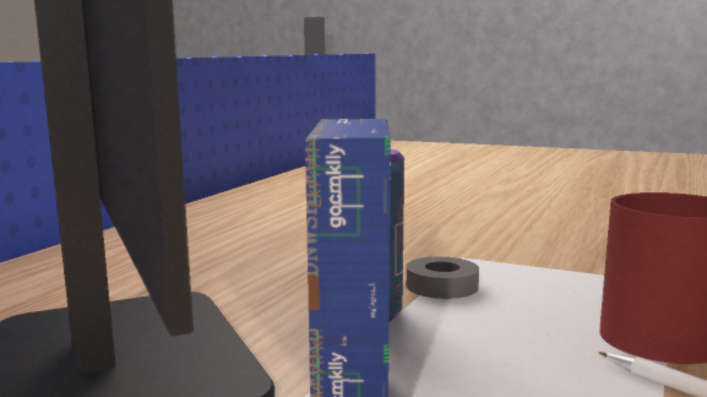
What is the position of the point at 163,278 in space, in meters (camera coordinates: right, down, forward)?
(-0.063, 0.027, 0.230)

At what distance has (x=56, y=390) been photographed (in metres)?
0.42

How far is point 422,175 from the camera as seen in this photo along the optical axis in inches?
48.19

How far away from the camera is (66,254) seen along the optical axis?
16.89 inches

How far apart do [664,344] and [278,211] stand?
1.877ft

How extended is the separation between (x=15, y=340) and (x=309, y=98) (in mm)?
970

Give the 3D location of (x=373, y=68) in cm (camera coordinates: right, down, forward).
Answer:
(4.5, -31.1, 169.2)

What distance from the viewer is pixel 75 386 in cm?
42.8

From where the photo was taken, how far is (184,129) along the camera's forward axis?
1.05 metres

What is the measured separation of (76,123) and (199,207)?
0.57m

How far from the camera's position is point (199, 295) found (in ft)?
1.94

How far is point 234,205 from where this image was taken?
1.00 meters

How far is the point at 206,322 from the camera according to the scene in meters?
0.53

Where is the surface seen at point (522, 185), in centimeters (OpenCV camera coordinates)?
(26.7, -2.0, 112.9)

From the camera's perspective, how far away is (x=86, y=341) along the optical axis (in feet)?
1.46
